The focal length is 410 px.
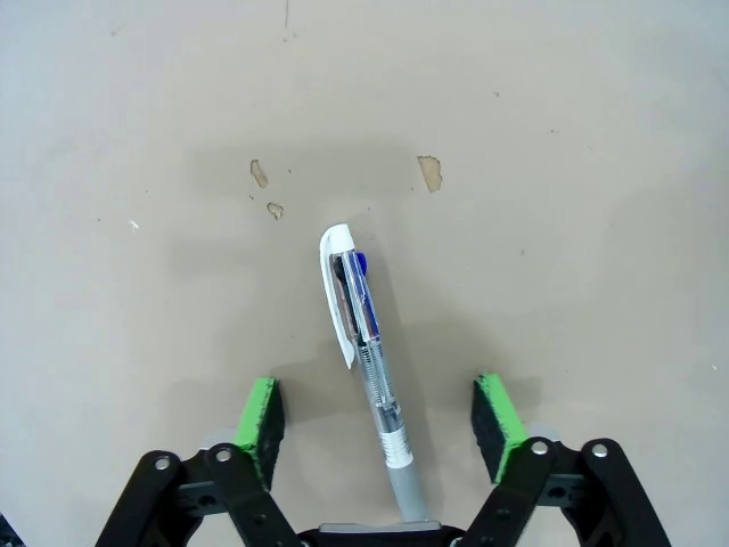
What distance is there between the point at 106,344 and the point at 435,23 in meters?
0.179

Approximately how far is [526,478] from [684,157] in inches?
5.37

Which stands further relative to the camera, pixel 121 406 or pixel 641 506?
pixel 121 406

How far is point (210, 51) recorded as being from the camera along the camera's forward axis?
0.125 meters

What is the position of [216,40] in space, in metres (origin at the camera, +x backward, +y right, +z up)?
(-0.124, -0.052, 0.085)

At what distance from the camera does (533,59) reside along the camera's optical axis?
121 mm

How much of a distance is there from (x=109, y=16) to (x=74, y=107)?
0.134 feet

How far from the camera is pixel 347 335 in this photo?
0.144m

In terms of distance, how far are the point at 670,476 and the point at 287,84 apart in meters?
0.254

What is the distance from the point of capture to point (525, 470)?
88 millimetres

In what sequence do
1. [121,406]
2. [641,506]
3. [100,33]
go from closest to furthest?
[641,506]
[100,33]
[121,406]

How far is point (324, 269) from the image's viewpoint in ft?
0.453

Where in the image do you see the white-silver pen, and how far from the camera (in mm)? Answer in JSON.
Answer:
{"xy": [359, 331], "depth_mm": 138}

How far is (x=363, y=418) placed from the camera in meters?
0.151

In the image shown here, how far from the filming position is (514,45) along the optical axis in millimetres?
120

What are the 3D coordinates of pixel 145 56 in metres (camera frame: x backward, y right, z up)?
(-0.125, -0.083, 0.085)

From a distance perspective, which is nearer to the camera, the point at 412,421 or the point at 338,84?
the point at 338,84

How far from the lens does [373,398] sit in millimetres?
142
